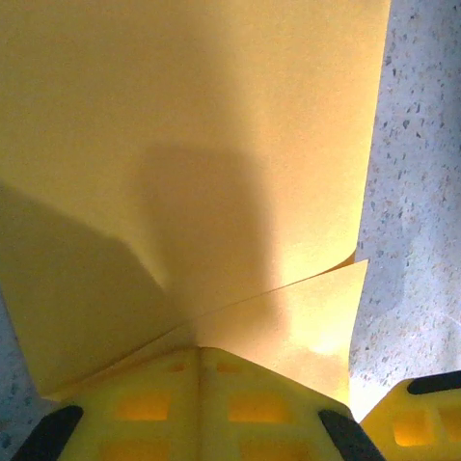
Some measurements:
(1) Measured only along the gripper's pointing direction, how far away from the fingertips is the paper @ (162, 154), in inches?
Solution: ~0.3 in.
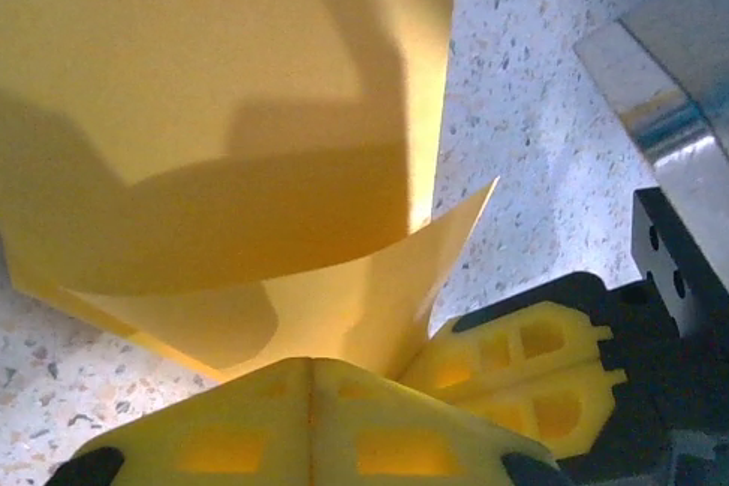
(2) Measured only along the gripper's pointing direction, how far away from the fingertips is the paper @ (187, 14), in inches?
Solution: ~1.1 in.
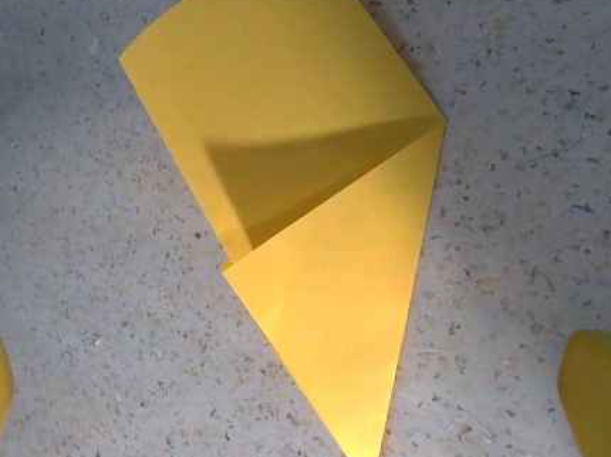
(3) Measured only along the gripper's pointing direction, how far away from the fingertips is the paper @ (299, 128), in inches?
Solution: ~4.7 in.
